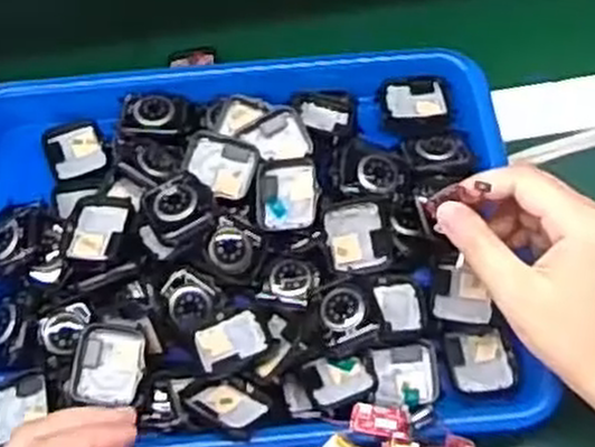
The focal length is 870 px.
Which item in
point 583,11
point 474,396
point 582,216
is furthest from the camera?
point 583,11

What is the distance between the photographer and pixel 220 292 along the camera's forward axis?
48.2cm

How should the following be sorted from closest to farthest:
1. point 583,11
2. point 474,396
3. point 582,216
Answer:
1. point 582,216
2. point 474,396
3. point 583,11

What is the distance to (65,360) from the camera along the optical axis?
470 millimetres

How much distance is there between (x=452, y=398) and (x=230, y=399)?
116 mm

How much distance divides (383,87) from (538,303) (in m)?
0.189

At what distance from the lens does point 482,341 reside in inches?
18.64

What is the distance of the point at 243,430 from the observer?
0.430m

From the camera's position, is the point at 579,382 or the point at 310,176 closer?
the point at 579,382

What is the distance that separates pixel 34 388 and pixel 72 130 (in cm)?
16.8

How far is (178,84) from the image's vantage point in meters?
0.542

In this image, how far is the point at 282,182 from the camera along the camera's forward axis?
49.9cm

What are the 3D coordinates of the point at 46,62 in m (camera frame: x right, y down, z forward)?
(-0.257, -0.165, 0.881)

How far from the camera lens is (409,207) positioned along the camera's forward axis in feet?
1.630

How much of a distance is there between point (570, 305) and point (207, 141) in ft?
0.724

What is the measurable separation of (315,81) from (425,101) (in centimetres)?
7.0

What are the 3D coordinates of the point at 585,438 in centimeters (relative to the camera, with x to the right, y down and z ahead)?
(14.9, 11.1, 45.8)

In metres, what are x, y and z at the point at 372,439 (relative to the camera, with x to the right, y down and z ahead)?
(0.037, 0.106, 0.429)

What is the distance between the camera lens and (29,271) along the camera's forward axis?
1.577 ft

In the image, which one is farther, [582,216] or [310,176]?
[310,176]

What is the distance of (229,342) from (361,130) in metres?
0.160

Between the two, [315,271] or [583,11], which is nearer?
[315,271]

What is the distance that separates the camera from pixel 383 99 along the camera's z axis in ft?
1.790
